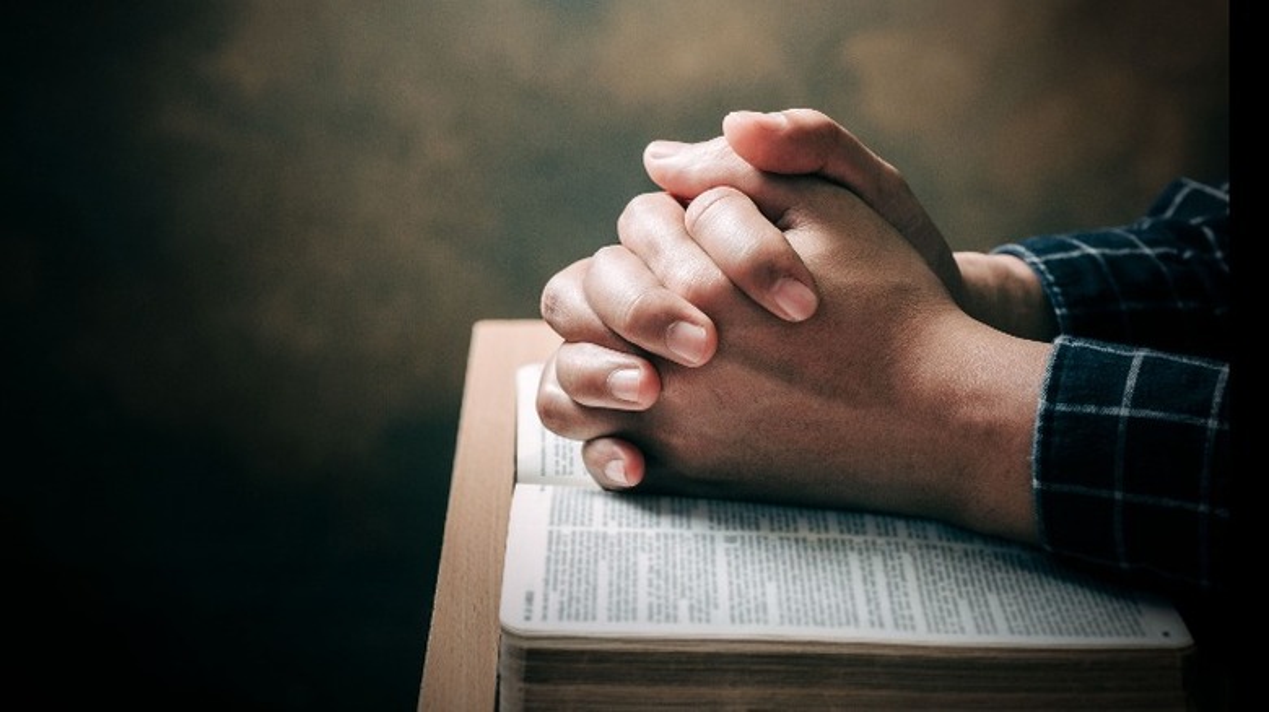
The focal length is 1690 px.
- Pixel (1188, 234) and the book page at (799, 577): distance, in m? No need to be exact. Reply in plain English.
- The vector from pixel (1188, 234) to the book page at (799, 577) has a length of 0.28 m.
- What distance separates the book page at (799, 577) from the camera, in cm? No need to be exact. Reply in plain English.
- The depth of the book page at (799, 577) is 48 cm.
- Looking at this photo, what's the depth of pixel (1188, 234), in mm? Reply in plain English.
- The distance between the lens and pixel (1188, 234) is 671 mm.
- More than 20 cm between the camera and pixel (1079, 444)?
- yes
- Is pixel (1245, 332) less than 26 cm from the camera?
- no
